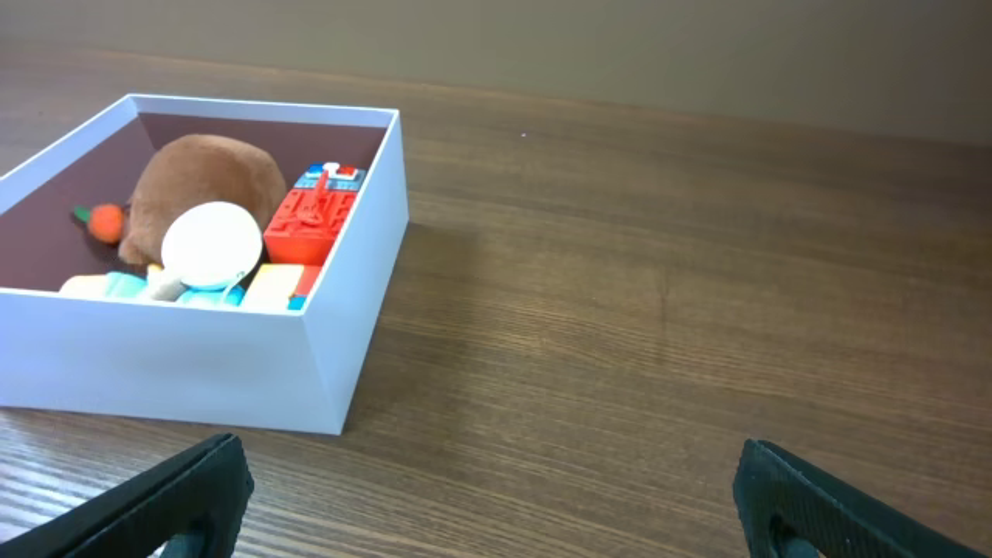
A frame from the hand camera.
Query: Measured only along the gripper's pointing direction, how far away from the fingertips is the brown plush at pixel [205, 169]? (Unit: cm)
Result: 21.4 cm from the fingertips.
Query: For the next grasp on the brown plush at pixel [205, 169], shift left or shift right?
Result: Left, that's it.
